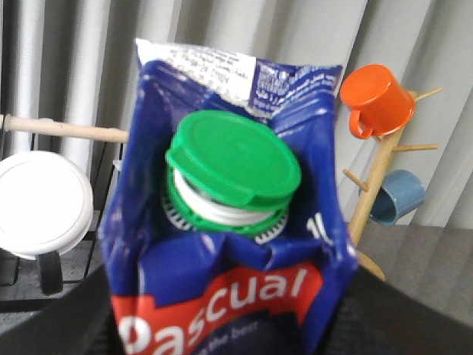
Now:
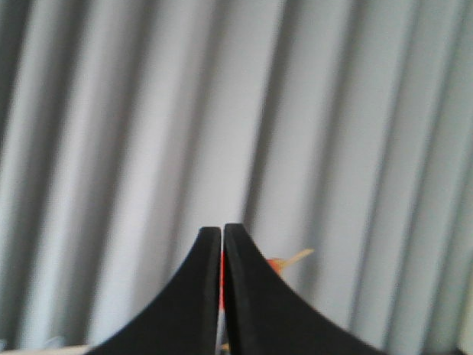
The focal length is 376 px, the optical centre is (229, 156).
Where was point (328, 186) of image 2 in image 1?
[445, 26]
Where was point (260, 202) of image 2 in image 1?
[366, 36]
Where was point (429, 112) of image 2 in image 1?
out of view
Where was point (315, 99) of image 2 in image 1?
out of view
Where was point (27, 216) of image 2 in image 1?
[113, 5]
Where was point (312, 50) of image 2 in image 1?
out of view
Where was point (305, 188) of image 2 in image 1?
[420, 25]
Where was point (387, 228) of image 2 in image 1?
out of view
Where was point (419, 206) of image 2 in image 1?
out of view
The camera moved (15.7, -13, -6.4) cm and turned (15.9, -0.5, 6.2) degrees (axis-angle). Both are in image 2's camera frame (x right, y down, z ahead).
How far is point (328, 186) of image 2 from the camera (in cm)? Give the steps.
Same point in image 1: (445, 26)
Lens distortion: small
Corrected for the turn = (445, 26) rotated by (-15.9, 0.5, -6.2) degrees = (427, 114)
Parallax in x = 427 - 328 = 99 px
Pixels from centre = 427 - 229 = 198 px
Depth = (focal length · move right - pixels from centre · move ahead) / parallax = (376 · 15.7 - 198 · (-6.4)) / 99 = (5903.2 - (-1267.2)) / 99 = 7170.4 / 99 = 72.4 cm
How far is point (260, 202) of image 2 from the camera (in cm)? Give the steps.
Same point in image 1: (366, 36)
Lens distortion: small
Corrected for the turn = (366, 36) rotated by (-15.9, 0.5, -6.2) degrees = (355, 130)
Parallax in x = 355 - 260 = 95 px
Pixels from centre = 355 - 229 = 126 px
Depth = (focal length · move right - pixels from centre · move ahead) / parallax = (376 · 15.7 - 126 · (-6.4)) / 95 = (5903.2 - (-806.4)) / 95 = 6709.6 / 95 = 70.6 cm
